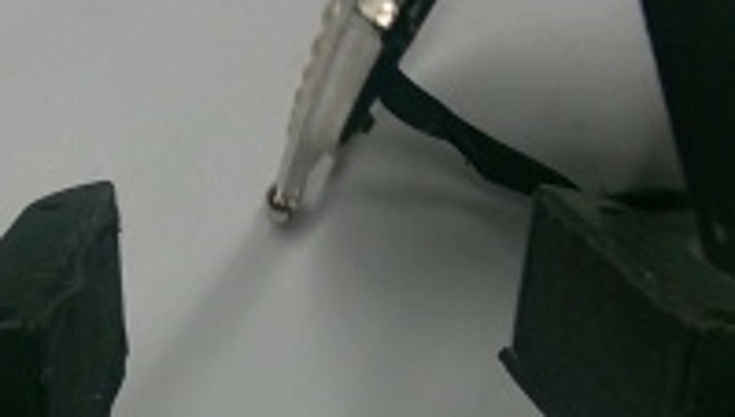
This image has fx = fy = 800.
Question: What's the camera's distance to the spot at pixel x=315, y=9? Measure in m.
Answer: about 0.276 m

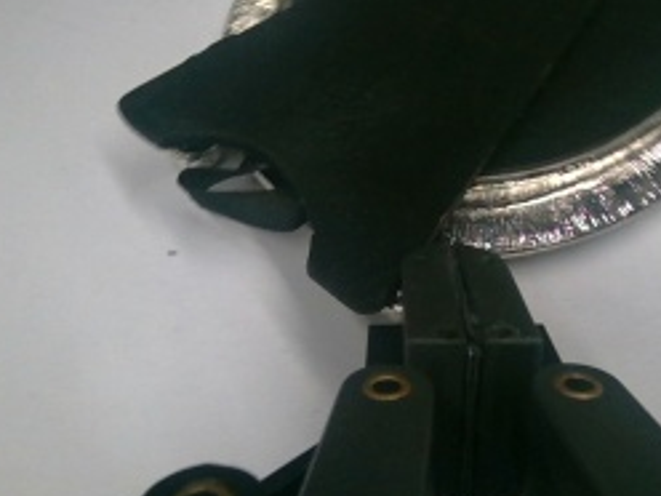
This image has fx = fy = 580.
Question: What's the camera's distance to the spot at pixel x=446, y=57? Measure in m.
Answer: about 0.126 m

